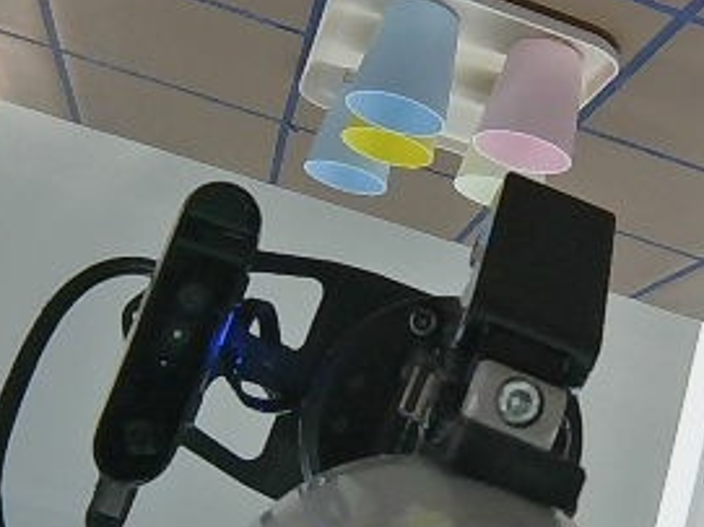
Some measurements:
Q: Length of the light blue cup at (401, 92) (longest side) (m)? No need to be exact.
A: 0.10
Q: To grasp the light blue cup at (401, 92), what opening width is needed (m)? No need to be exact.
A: 0.06
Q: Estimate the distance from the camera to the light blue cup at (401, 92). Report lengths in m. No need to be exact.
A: 0.86
